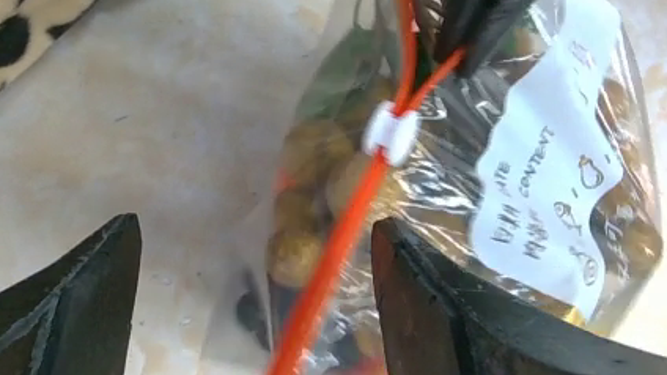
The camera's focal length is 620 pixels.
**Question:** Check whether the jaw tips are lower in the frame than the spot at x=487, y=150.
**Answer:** Yes.

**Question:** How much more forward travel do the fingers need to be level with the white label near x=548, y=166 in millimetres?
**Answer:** The approach-axis offset between the TCP and the white label near x=548, y=166 is 38mm.

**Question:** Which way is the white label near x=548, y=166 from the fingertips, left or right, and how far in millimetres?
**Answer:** To line the gripper up with the white label near x=548, y=166, it needs to move 90mm to the right.

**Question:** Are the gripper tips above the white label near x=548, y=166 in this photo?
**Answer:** No.

